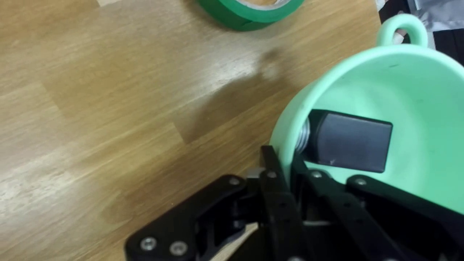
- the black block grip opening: 3.3 centimetres
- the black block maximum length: 5.4 centimetres
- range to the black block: 16.7 centimetres
